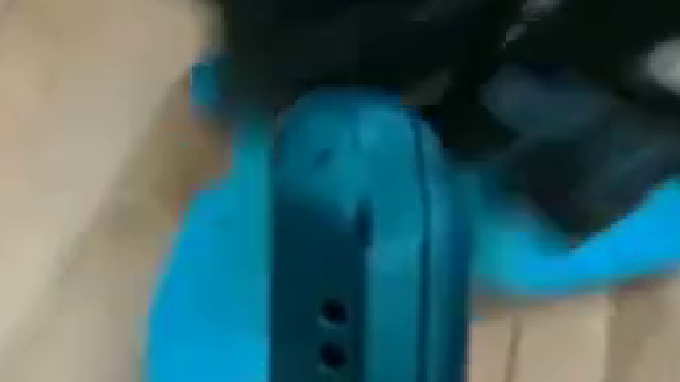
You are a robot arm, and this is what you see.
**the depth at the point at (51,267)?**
Its depth is about 0.295 metres.

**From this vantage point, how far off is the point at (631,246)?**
Roughly 0.395 metres.

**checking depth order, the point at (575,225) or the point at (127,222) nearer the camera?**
The point at (575,225), I think.

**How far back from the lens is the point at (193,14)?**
Its depth is about 0.413 metres.

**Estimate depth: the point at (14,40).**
Looks like 0.360 metres.

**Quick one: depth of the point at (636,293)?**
About 0.396 metres from the camera.

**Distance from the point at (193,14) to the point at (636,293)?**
It comes to 0.241 metres.

